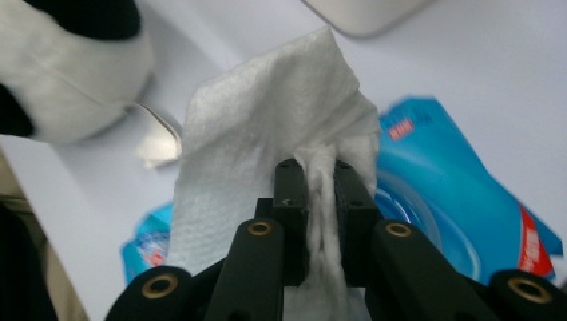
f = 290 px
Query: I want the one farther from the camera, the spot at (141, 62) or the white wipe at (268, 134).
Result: The spot at (141, 62) is deeper.
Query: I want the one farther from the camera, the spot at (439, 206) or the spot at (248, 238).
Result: The spot at (439, 206) is deeper.
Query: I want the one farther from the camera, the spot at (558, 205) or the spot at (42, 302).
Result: The spot at (42, 302) is deeper.
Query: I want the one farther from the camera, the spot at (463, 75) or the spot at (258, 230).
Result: The spot at (463, 75) is deeper.
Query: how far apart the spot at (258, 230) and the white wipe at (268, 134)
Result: Around 39 millimetres, point to point.
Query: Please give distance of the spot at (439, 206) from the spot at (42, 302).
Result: About 406 millimetres.
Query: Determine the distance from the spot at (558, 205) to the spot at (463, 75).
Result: 113 millimetres or so.
